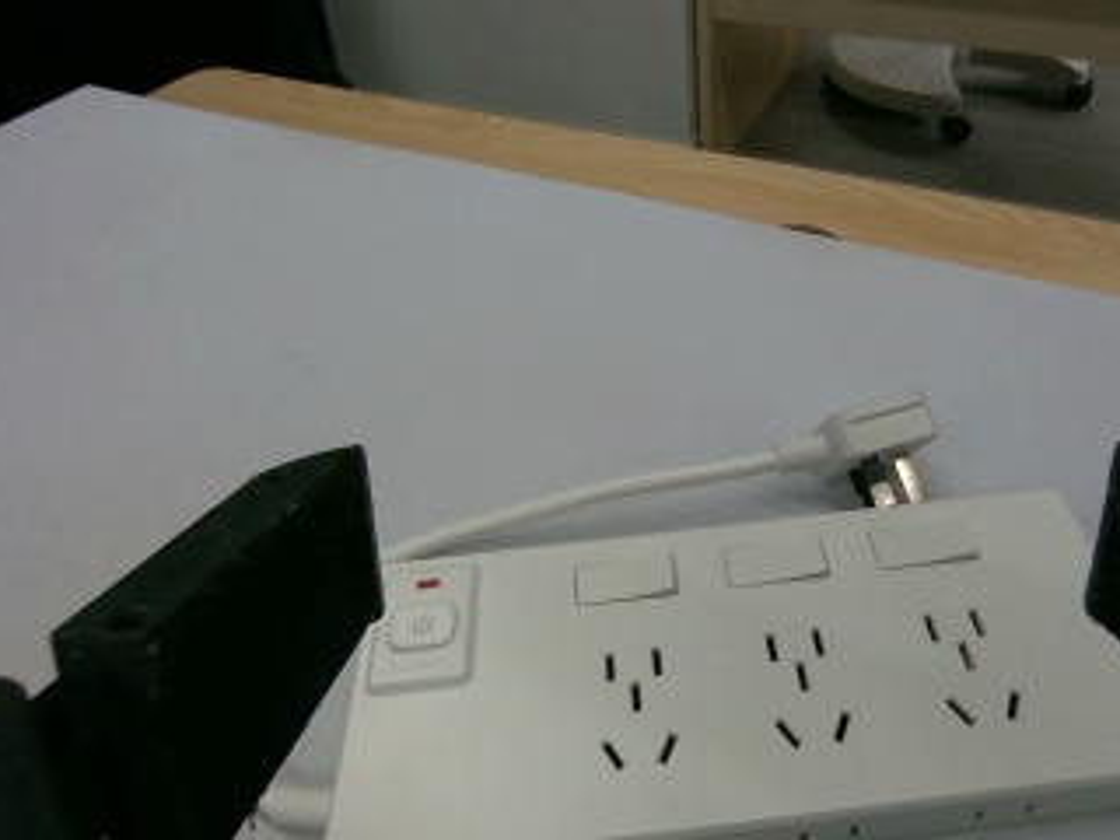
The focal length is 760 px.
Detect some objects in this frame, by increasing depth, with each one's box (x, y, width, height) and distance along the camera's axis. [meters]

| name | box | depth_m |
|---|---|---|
| white power plug | [382, 392, 556, 172] | 0.244 |
| white office chair | [826, 35, 266, 109] | 1.648 |

